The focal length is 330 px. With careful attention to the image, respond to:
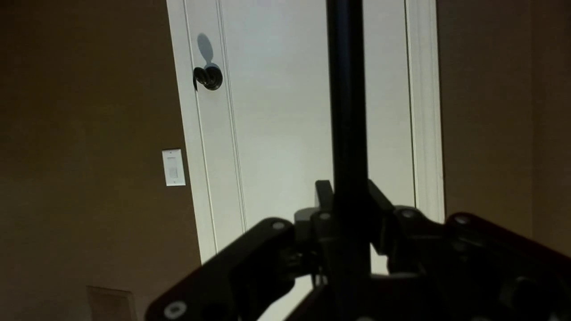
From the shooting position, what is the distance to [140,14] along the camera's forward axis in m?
1.008

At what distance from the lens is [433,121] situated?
0.751 metres

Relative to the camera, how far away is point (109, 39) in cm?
106.3

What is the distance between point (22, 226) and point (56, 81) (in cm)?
64.1

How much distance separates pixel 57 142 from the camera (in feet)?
3.988

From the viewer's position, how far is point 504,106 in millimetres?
714

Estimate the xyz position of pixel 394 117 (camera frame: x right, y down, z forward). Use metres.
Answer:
(0.255, -0.107, 0.783)

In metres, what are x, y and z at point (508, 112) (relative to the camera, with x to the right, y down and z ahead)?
(0.480, -0.110, 0.712)

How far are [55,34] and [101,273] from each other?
0.877 meters

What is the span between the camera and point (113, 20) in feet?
3.435

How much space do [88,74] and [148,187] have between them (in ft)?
1.447

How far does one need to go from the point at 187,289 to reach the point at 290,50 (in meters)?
0.836

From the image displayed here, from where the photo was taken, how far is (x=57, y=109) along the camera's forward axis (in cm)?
118.9

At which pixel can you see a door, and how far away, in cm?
[286,111], 88.6 cm

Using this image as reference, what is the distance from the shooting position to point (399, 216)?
0.410 feet

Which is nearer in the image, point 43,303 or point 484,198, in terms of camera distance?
point 484,198

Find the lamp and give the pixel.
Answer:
[348, 97]

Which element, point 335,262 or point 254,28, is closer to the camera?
point 335,262

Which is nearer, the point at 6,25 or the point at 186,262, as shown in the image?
the point at 186,262
